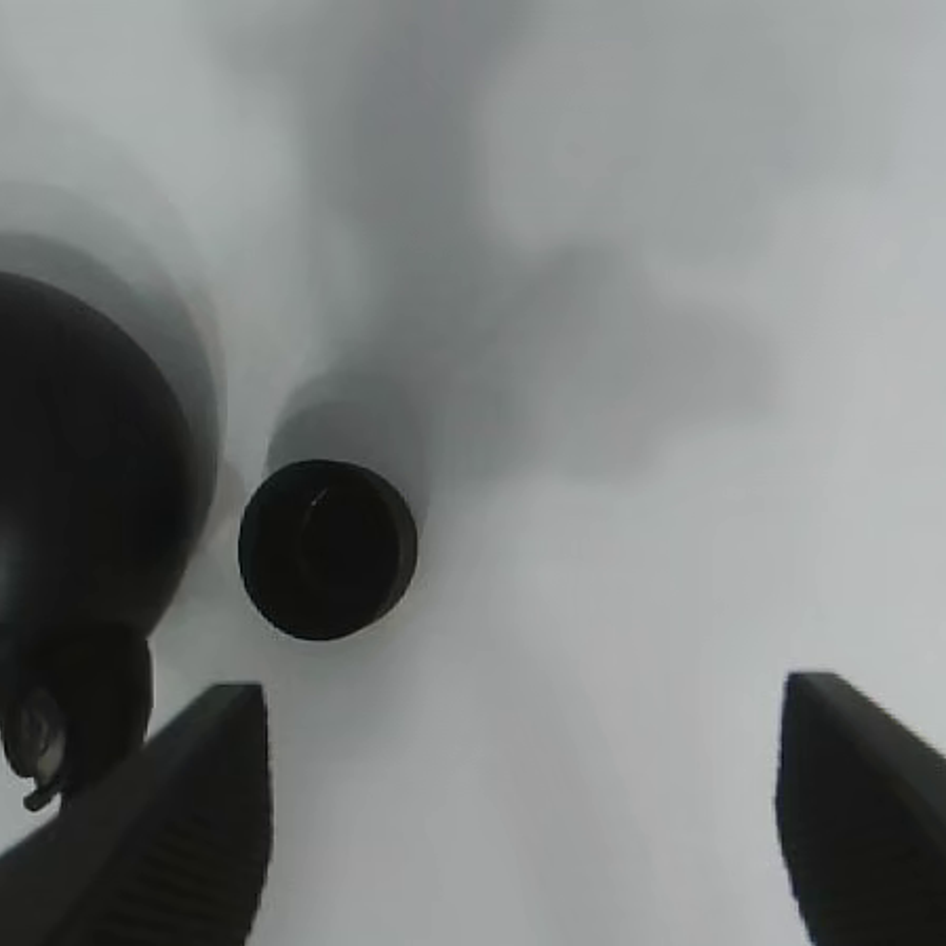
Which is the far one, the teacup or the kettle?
the teacup

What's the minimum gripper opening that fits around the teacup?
5.0 centimetres

